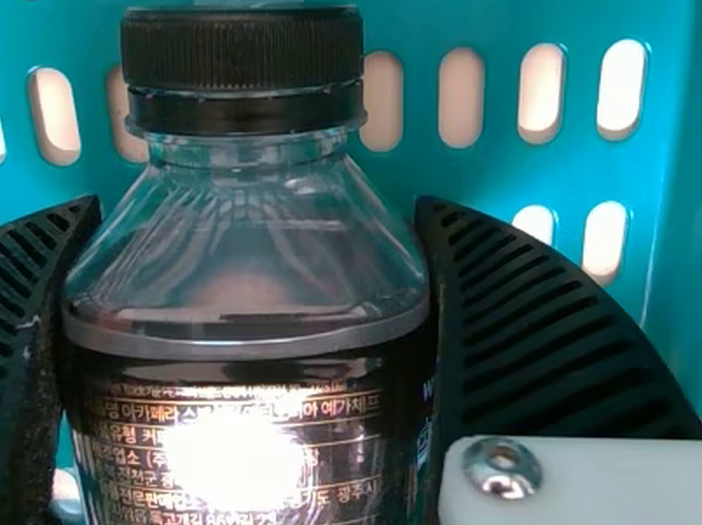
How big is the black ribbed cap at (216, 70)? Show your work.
Physical size ≈ 3.7 cm
Edge pixels: (124, 73), (360, 67)
Apparent size = √((360 - 124)² + (73 - 67)²) = 236 px
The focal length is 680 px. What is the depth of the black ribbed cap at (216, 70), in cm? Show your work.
Depth = focal length · physical size / apparent size = 680 · 3.7 / 236 = 10.7 cm
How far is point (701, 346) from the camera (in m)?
0.156
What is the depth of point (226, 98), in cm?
10.0
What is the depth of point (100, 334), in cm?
9.6
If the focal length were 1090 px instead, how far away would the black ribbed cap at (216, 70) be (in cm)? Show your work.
Depth = focal length · physical size / apparent size = 1090 · 3.7 / 236 = 17.1 cm
